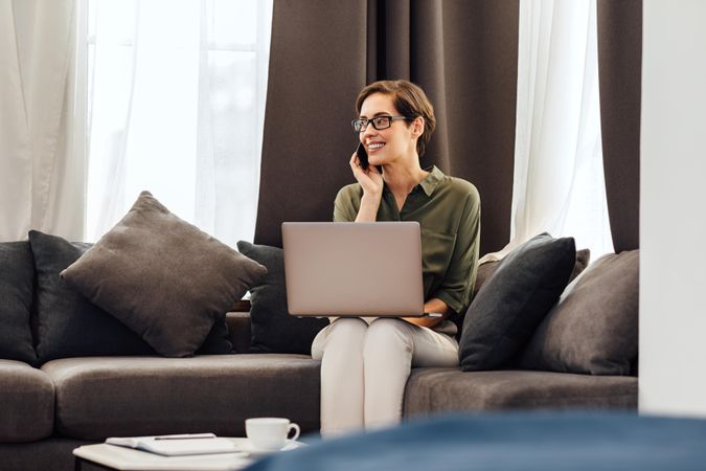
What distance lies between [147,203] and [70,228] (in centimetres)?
42

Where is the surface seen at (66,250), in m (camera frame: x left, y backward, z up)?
(1.02, -6.22, -0.05)

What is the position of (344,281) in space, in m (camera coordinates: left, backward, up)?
(0.02, -5.01, -0.13)

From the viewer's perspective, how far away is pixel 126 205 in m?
6.83

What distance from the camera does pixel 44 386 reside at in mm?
4954

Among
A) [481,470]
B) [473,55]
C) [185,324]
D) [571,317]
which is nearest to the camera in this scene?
[481,470]

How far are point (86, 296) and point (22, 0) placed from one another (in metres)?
1.40

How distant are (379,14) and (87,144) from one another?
1.39 meters

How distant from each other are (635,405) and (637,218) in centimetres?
129

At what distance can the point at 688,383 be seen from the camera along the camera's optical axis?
388cm

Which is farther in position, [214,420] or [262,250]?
[262,250]

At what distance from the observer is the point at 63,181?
6726mm

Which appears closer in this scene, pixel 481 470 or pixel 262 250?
pixel 481 470

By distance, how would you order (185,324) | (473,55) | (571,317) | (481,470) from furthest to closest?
(473,55)
(185,324)
(571,317)
(481,470)

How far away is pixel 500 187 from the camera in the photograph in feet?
23.7

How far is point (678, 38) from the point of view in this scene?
3999 millimetres

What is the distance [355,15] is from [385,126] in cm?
108

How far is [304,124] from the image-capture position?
7061mm

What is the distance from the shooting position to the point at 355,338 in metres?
5.13

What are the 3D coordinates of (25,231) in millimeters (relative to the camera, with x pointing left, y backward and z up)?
(1230, -6555, 14)

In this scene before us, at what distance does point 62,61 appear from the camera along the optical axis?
22.1 feet

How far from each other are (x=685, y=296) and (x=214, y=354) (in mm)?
2611

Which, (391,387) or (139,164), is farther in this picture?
(139,164)
